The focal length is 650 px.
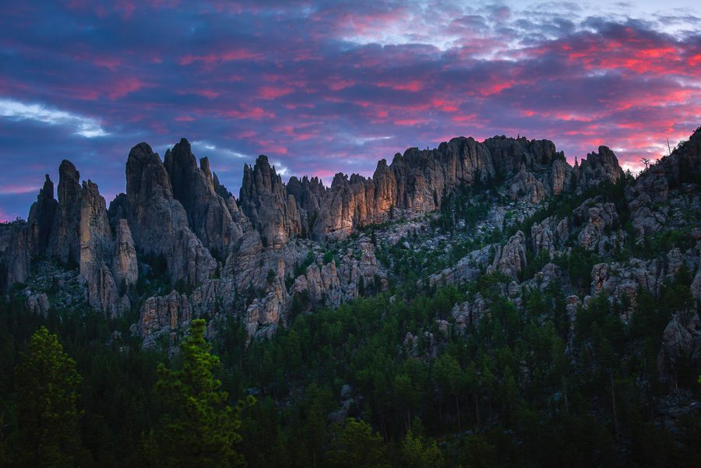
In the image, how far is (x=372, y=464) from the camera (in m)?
68.4

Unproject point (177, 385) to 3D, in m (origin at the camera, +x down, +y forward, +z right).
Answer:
(10.84, 46.16, -12.32)

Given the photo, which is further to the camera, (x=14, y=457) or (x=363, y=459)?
(x=363, y=459)

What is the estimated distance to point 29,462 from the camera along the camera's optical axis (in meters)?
48.7

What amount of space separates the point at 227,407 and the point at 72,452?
24.2m

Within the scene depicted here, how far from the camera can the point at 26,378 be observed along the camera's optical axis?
49406 millimetres

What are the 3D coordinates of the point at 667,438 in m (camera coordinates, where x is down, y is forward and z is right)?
(24.72, 78.31, 38.35)

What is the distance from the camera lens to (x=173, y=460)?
45.1 m

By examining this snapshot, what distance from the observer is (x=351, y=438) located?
69.9 meters

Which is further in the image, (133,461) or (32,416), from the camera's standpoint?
(133,461)

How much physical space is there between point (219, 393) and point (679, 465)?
56375 millimetres

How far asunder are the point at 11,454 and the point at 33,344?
30.7ft

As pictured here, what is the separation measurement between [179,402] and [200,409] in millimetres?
1732

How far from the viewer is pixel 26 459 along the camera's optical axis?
48.5 m

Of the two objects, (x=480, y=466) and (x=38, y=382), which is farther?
(x=480, y=466)

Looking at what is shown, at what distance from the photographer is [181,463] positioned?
148ft

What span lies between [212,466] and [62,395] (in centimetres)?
1443

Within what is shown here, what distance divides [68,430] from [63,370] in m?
4.73

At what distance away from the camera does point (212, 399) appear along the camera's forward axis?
4669cm

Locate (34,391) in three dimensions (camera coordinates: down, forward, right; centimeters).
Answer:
(1205, 4953, -2420)

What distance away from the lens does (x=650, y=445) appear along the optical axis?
7800 centimetres
